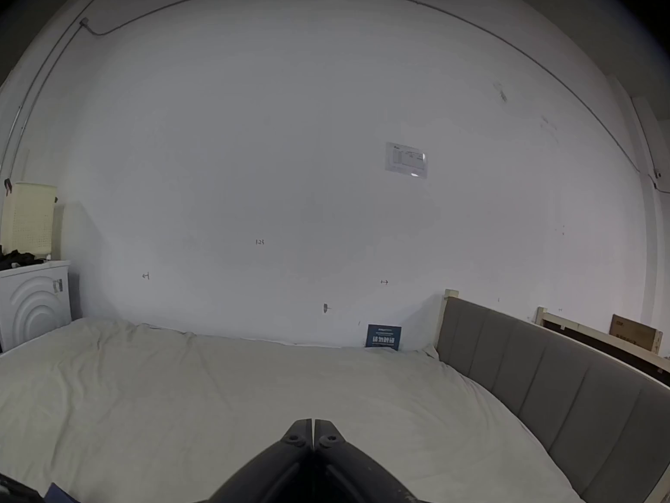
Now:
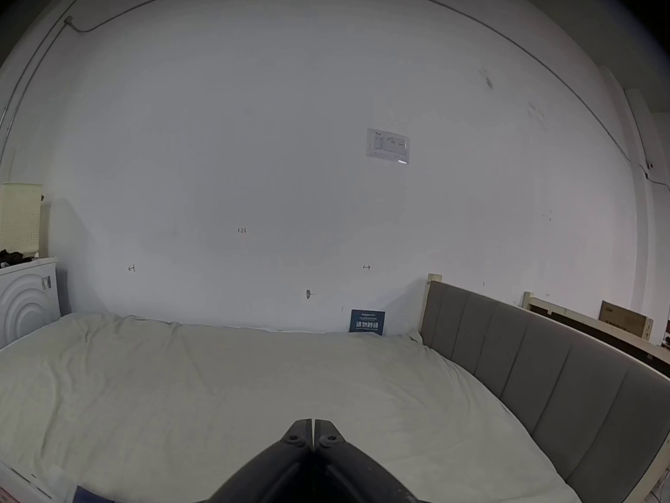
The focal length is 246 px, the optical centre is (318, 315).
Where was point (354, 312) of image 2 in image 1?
[371, 327]
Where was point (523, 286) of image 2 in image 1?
[536, 301]
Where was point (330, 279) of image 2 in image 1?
[348, 294]
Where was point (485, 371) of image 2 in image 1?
[503, 388]
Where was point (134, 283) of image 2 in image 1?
[148, 291]
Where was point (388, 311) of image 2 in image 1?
[404, 326]
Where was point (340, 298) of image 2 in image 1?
[356, 312]
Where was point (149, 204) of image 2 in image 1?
[165, 212]
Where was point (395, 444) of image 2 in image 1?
[417, 463]
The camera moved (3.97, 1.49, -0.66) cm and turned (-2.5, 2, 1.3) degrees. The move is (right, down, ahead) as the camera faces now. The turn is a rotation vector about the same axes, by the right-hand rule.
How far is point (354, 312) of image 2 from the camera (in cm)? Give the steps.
Same point in image 1: (371, 327)
Lens distortion: small
With the camera's turn undone = (371, 327) rotated by (2.5, -2, -1.3) degrees = (362, 315)
Shift in x = 362 - 354 = 8 px, too small to triangulate
Depth ≈ 122.4 cm
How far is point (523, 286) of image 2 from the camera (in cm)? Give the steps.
Same point in image 1: (536, 301)
Lens distortion: too large to triangulate
Depth ≈ 126.1 cm
